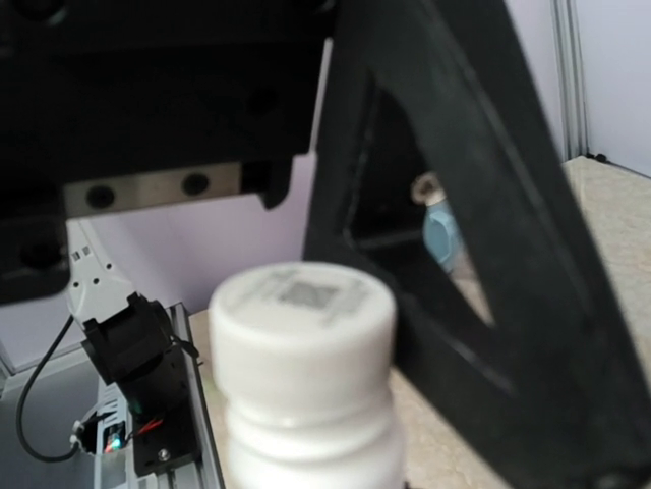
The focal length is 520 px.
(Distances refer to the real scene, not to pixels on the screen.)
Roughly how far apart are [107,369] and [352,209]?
451mm

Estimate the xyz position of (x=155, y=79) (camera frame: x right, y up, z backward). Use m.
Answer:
(-0.027, 0.027, -0.081)

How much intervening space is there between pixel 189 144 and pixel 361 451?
0.06m

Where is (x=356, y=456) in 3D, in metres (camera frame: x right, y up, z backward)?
(0.005, -0.028, -0.066)

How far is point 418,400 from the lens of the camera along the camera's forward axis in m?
0.48

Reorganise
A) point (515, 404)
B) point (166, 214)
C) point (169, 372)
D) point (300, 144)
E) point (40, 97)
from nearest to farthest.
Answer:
point (515, 404) < point (40, 97) < point (300, 144) < point (169, 372) < point (166, 214)

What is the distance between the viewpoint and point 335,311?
67 millimetres

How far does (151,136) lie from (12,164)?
0.081 ft

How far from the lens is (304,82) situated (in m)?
0.09

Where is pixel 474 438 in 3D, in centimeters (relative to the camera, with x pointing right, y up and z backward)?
(1.9, -2.4, -6.1)

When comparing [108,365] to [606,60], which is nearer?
[108,365]

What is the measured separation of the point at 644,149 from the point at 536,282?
2.889ft

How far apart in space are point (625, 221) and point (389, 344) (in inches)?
27.49

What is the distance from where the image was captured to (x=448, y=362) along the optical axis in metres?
0.07

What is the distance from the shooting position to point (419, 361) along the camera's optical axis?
0.238 feet

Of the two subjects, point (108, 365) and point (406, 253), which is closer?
point (406, 253)

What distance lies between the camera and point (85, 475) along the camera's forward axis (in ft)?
1.61

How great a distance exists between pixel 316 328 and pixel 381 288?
0.054 ft

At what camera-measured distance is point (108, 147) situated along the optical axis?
87mm

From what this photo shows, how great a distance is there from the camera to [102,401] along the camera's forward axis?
0.60 metres

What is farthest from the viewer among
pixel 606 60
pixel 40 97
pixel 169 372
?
pixel 606 60

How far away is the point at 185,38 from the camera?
0.231 feet

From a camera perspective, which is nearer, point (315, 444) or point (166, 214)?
point (315, 444)
